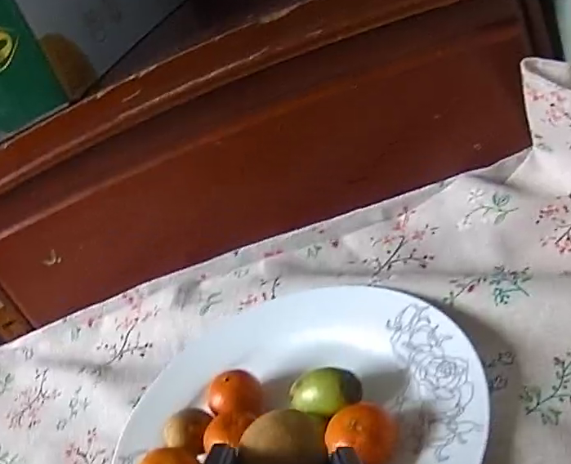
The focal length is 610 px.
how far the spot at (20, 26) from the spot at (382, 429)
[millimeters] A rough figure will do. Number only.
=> 306
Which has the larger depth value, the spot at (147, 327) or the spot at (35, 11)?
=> spot at (147, 327)
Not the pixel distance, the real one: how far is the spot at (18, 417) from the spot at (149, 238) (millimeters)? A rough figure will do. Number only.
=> 170
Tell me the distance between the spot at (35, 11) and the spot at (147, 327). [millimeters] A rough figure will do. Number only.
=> 232
